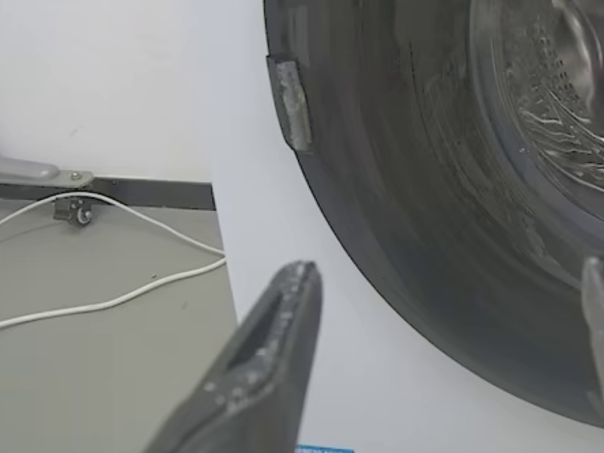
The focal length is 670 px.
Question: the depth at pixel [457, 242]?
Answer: 36.9 centimeters.

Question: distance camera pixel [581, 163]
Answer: That's 38.3 centimeters.

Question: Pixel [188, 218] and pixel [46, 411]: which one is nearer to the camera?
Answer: Pixel [46, 411].

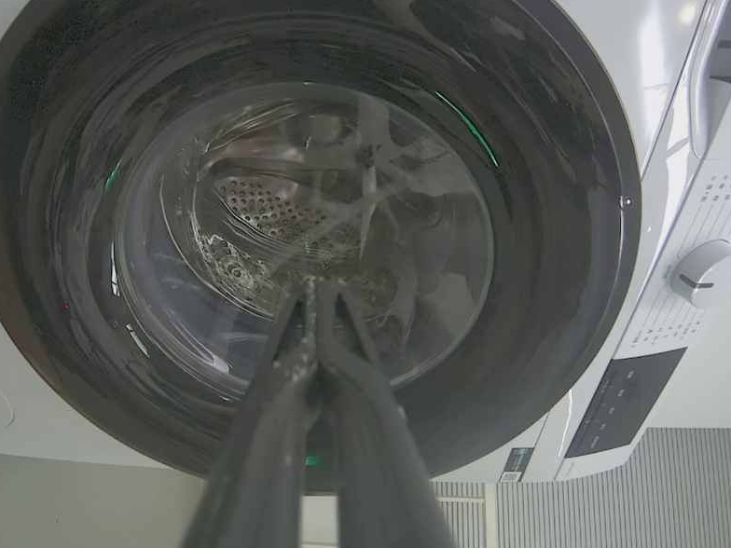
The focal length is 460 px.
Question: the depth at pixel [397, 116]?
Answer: 31.2 centimeters.

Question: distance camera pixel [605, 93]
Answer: That's 27.4 centimeters.

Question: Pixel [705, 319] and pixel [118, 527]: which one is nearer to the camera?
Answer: Pixel [705, 319].

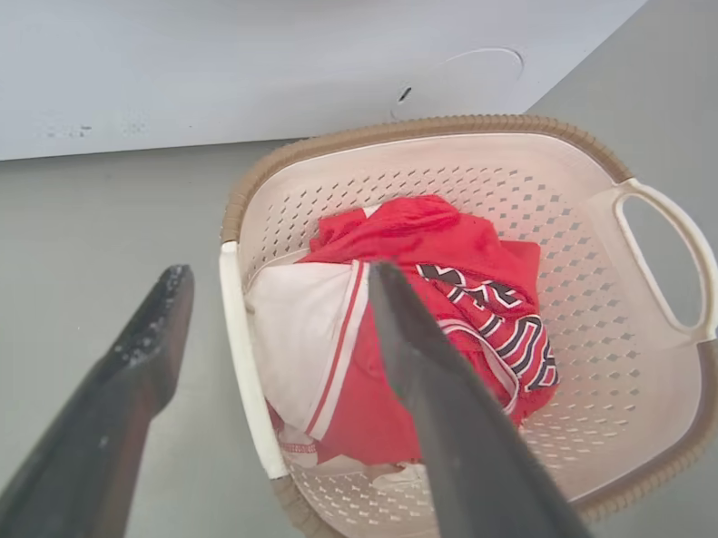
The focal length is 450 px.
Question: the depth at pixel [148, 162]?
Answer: 37.8 centimeters.

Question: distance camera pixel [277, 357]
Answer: That's 32.7 centimeters.

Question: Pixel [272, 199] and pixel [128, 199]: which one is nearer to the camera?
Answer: Pixel [272, 199].

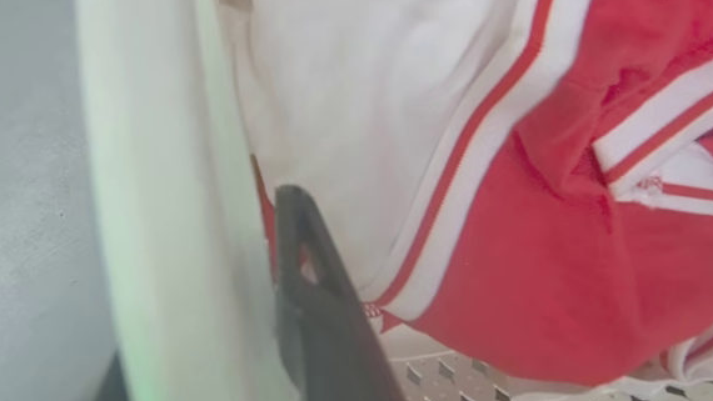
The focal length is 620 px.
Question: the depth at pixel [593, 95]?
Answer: 18.2 centimeters.

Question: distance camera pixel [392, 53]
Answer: That's 18.0 centimeters.

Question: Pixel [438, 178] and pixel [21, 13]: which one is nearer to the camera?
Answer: Pixel [438, 178].

